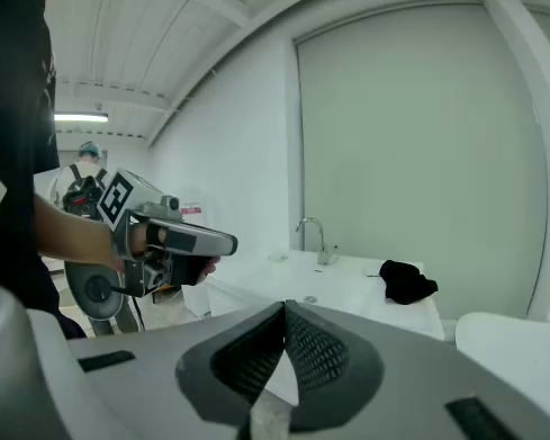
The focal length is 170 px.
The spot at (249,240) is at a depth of 1.32 metres.
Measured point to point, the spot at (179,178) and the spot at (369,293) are 2.53 metres apart.
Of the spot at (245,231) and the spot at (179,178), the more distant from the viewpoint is the spot at (179,178).
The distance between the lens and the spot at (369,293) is 0.59 metres.
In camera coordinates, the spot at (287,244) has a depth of 1.08 metres.
